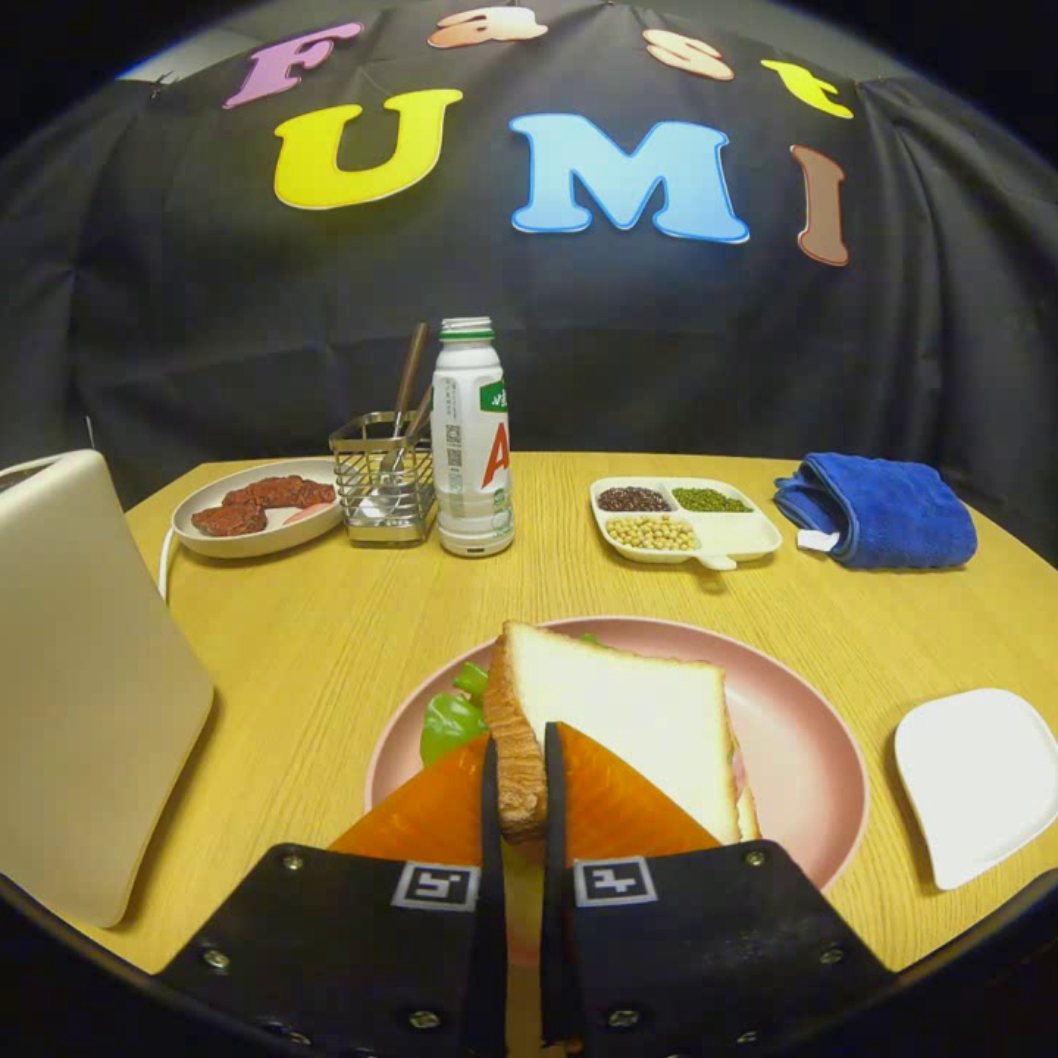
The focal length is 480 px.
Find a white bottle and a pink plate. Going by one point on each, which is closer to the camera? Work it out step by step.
White bottle: at (470, 440), depth ≈ 33.5 cm
Pink plate: at (807, 736), depth ≈ 18.7 cm
Comparison: 18.7 < 33.5
Answer: pink plate
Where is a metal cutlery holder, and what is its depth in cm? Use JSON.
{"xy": [382, 478], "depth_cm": 38.5}
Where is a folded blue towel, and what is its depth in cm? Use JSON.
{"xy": [877, 509], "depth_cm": 34.4}
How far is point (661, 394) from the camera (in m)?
0.690
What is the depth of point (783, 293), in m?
0.597
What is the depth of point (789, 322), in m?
0.625
